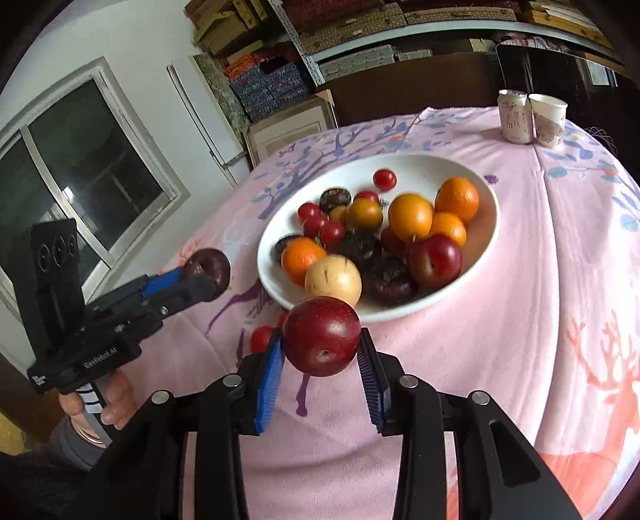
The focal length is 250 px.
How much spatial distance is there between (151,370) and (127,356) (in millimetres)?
223

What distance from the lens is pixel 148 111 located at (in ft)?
2.921

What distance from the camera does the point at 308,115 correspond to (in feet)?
3.702

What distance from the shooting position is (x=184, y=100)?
1032mm

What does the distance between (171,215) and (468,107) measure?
1.608m

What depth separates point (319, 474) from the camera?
0.122m

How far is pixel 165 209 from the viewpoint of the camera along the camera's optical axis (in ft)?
3.827

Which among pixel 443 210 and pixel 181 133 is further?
pixel 181 133

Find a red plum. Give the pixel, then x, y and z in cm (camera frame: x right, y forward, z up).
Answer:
[322, 336], at (0.0, 10.1, -2.7)

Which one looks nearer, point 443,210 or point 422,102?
point 443,210

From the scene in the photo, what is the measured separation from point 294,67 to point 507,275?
1493 millimetres

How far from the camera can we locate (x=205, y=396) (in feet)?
0.219

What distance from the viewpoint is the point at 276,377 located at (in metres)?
0.098

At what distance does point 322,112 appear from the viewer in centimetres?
108.5

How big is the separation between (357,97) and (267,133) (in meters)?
0.589

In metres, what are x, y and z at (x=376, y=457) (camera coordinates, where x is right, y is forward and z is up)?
(0.034, 0.119, -0.115)

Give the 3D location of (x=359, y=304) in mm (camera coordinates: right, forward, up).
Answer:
(30, 192, -25)

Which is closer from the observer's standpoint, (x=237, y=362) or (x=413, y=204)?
(x=413, y=204)
